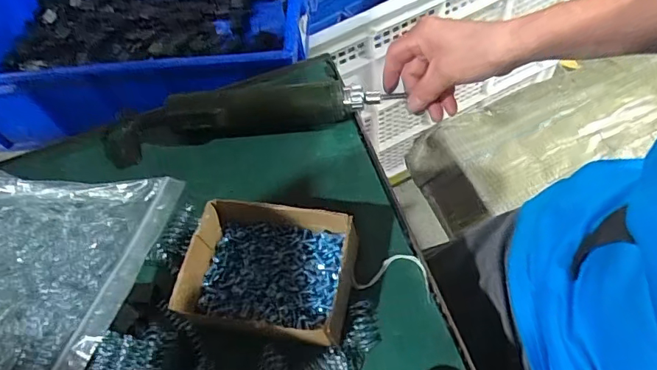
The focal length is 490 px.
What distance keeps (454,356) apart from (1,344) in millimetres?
346

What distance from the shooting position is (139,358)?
0.383 meters

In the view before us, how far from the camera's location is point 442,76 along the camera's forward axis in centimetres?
44.1

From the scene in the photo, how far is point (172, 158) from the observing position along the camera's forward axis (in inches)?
18.79

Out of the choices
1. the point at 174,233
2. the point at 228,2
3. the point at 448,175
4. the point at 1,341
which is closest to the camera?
the point at 1,341

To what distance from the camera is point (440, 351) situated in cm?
38.0

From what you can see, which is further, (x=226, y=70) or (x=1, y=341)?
(x=226, y=70)

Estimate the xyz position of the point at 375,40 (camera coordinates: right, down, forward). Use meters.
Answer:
(0.076, -0.234, 0.788)

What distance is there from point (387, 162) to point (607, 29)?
0.759 metres

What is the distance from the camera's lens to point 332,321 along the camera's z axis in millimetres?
349

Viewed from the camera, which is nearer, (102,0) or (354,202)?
(354,202)

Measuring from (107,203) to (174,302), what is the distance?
12.8cm

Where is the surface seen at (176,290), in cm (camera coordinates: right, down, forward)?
(-11.5, 8.0, 37.0)

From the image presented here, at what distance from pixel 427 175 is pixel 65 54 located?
50.7cm

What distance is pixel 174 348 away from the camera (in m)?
0.387

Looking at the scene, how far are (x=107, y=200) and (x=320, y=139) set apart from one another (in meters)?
0.206

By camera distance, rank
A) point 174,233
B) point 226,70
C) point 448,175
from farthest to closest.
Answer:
point 448,175 → point 226,70 → point 174,233

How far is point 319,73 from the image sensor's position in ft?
1.796

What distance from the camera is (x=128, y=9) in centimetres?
69.1

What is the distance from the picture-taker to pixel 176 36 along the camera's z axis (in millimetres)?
674

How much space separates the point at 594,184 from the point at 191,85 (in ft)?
1.371

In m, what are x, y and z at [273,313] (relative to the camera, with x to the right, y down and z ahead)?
(-0.044, 0.102, 0.389)

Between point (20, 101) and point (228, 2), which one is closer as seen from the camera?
point (20, 101)
